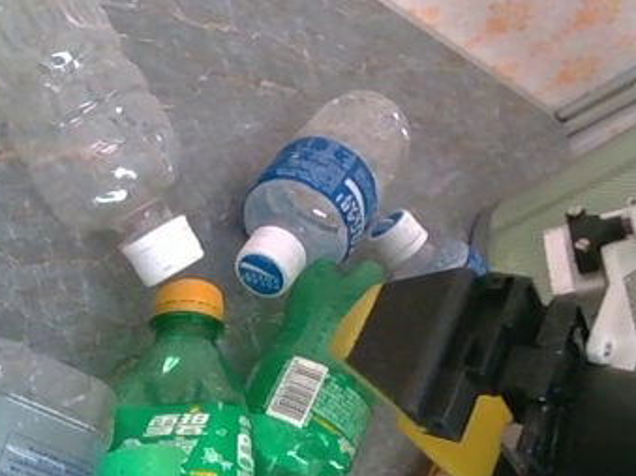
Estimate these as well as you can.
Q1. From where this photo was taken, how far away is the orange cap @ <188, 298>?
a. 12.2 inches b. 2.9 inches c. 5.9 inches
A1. a

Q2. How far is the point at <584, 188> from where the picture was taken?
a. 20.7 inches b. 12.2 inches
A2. a

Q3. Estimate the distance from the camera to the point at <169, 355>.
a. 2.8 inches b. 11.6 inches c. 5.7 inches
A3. b

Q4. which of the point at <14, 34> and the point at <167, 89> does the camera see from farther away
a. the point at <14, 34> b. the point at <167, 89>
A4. b

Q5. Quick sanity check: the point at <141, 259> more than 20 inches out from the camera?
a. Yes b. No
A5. b

